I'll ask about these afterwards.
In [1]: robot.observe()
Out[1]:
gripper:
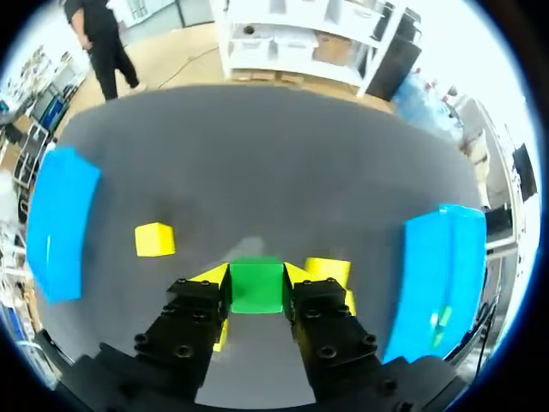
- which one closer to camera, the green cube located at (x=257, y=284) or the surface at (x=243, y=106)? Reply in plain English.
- The green cube located at (x=257, y=284), I think.
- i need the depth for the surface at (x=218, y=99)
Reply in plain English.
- Maybe 22.4 cm.
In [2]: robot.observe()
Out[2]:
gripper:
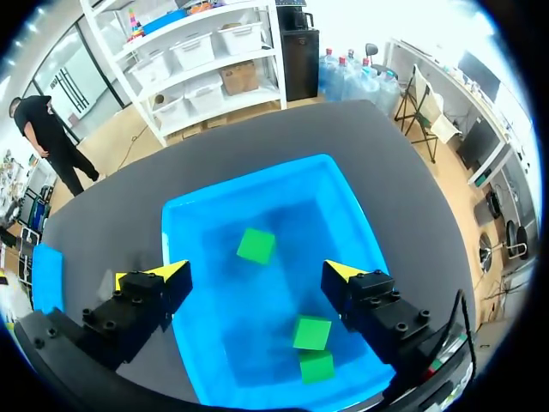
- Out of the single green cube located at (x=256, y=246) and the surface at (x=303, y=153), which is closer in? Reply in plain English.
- The single green cube located at (x=256, y=246) sits closer.
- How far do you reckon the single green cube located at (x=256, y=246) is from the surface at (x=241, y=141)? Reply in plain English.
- About 18.5 cm.
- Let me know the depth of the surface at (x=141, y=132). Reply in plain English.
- Somewhere near 160.3 cm.
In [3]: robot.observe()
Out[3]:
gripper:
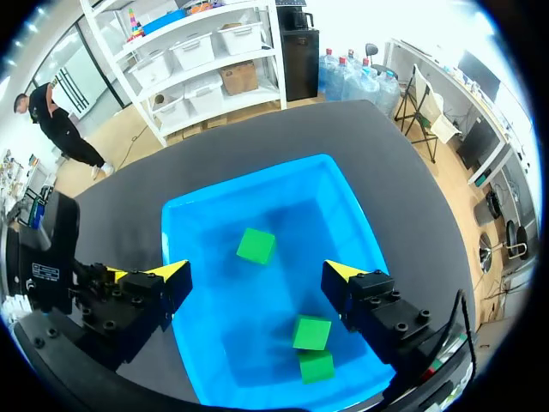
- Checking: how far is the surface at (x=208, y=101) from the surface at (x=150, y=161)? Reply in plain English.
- That's roughly 113.0 cm.
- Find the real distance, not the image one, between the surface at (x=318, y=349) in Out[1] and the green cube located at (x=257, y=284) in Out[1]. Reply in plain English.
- About 6.4 cm apart.
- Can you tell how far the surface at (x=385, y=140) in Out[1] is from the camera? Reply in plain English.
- Close to 20.8 cm.
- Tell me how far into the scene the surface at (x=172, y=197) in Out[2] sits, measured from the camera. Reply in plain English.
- Looks like 25.1 cm.
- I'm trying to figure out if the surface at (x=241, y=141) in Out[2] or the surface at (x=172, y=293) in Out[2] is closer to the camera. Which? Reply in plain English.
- Going with the surface at (x=172, y=293) in Out[2].
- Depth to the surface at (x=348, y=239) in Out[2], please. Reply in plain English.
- Close to 15.1 cm.
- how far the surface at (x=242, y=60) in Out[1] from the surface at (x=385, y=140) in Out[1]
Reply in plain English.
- I get 132.2 cm.
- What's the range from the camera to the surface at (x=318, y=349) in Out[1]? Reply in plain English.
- About 4.9 cm.
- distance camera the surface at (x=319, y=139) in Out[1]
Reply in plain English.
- That's 20.5 cm.
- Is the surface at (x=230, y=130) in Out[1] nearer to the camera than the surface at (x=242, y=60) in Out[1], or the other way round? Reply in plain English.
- The surface at (x=230, y=130) in Out[1] is the nearer one.
